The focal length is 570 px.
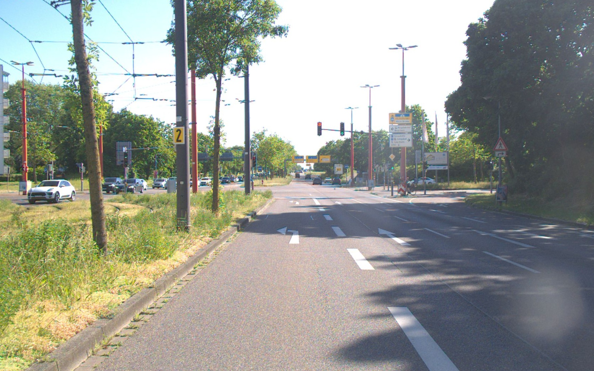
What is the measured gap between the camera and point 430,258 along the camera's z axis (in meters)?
11.5

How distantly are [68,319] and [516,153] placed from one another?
33.8 metres

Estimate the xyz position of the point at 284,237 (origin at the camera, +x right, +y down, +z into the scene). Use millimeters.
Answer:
(-329, 1321, 15190)

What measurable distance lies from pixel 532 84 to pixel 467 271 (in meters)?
20.2

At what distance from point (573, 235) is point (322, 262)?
1016 centimetres

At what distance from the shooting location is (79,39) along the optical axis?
25.3 feet

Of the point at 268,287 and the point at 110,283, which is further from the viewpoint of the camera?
the point at 268,287

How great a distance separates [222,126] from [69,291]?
1359 cm

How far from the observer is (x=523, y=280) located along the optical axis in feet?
29.9

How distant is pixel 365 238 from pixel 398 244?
1555 millimetres

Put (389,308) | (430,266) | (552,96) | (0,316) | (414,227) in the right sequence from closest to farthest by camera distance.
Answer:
1. (0,316)
2. (389,308)
3. (430,266)
4. (414,227)
5. (552,96)

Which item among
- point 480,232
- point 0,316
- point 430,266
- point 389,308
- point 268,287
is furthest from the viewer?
point 480,232

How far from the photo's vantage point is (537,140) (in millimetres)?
32220

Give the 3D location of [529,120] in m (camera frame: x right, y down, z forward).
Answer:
(13.05, -3.50, 32.02)

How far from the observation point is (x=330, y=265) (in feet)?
34.7

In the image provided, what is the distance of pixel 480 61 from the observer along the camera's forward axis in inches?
1253

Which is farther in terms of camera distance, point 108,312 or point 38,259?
point 38,259

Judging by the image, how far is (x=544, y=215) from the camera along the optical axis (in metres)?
24.2

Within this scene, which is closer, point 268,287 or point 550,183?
point 268,287

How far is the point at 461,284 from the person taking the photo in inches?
343

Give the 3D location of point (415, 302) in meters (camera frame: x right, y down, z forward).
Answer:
(1.53, 1.44, 7.38)

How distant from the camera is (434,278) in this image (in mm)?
9239

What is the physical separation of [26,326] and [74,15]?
14.4 ft
